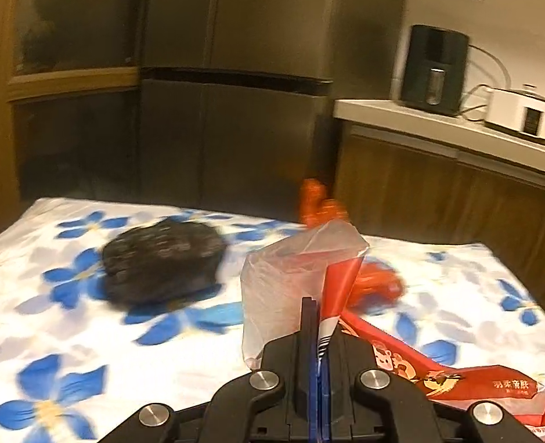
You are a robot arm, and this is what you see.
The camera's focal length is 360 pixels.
> Estimate depth: the point at x=51, y=175. I need it in centimeters. Answer in a sentence.
Measured from the camera, the point at x=51, y=175 is 104.4 centimetres away.
> Which is nearer to us in this shot, the point at x=491, y=76 or the point at x=504, y=253? Answer in a sentence.
Between the point at x=491, y=76 and the point at x=504, y=253, the lens is nearest to the point at x=504, y=253.
> Can you tell how far the point at x=299, y=103 is from the camera, in centimeters? Answer in a sentence.
Measured from the camera, the point at x=299, y=103 is 84.4 centimetres away.
> need distance the point at x=85, y=318 to the point at x=504, y=253
I need it in centimeters. Answer in a sentence.
Measured in 3D, the distance from the point at x=85, y=318 to the point at x=504, y=253 is 92.3 centimetres.
> Please compare the point at x=36, y=87 and the point at x=170, y=287 and say which is nearer to the camera. Answer in a sentence.
Depth-wise, of the point at x=36, y=87 and the point at x=170, y=287, the nearer is the point at x=170, y=287.
> What distance separates the point at x=85, y=318 from the camera, in centimeters? Answer in a sentence.
The camera sees the point at x=85, y=318 at a depth of 28.0 centimetres.
> How far is it from the point at x=170, y=287 over to the point at x=491, y=76, in centimeters? Answer in a sentence.
The Euclidean distance from the point at x=170, y=287 to the point at x=491, y=76 measures 133.5 centimetres.
